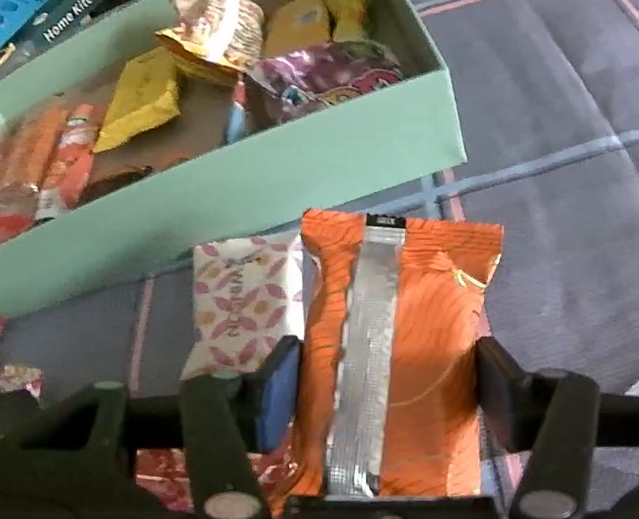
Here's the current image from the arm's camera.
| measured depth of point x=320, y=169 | 25 cm. |
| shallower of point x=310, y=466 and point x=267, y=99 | Point x=310, y=466. |
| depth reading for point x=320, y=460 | 12 cm. |
